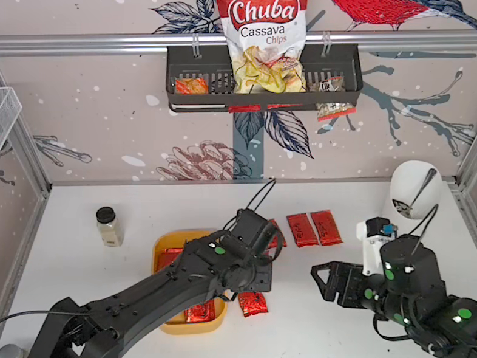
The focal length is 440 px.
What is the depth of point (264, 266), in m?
0.790
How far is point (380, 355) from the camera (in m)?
0.908
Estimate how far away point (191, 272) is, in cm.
58.6
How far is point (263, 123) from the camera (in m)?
1.155
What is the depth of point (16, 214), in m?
1.178
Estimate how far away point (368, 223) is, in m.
0.707
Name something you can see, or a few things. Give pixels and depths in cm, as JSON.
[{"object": "black cap spice jar", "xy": [110, 230], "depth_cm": 104.2}, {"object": "metal spoon", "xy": [405, 209], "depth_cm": 110.0}]
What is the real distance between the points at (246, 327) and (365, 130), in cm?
61.7
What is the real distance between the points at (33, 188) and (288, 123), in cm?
72.9
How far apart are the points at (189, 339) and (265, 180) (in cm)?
52.8
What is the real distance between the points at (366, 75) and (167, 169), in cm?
57.6
